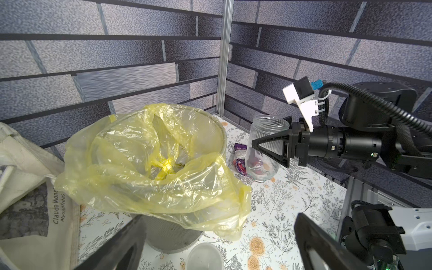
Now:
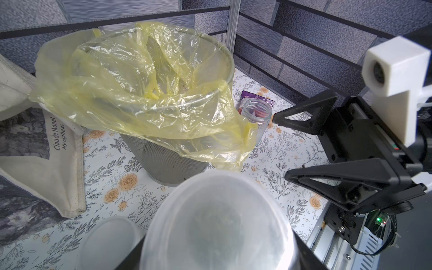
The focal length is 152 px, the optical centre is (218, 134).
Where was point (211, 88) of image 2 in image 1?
[209, 162]
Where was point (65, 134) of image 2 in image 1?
[64, 204]
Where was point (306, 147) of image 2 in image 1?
[301, 194]
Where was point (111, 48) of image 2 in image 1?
[123, 130]
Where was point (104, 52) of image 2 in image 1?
[118, 134]
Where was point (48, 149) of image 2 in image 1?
[47, 225]
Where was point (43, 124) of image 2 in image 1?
[45, 197]
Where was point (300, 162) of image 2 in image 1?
[298, 211]
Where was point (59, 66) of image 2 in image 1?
[83, 155]
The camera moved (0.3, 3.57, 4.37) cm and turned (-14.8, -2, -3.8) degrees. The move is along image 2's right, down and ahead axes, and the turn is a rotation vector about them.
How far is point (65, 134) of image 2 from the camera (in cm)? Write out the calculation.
Same point in image 1: (64, 204)
Lens distortion: small
With the camera's turn undone = (64, 204) rotated by (14.8, 2, 3.8) degrees = (82, 150)
Disparity in x = 82 - 65 = 17 px
Pixels from centre = 82 - 218 = -136 px
Depth = (focal length · move right - pixels from centre · move ahead) / disparity = (152 · 0.3 - (-136) · 4.37) / 17 = (45.6 - (-594.32)) / 17 = 639.92 / 17 = 37.6 cm
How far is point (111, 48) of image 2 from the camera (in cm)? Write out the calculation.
Same point in image 1: (123, 130)
Lens distortion: small, but non-square pixels can throw off triangulation
Estimated depth ≈ 25.1 cm
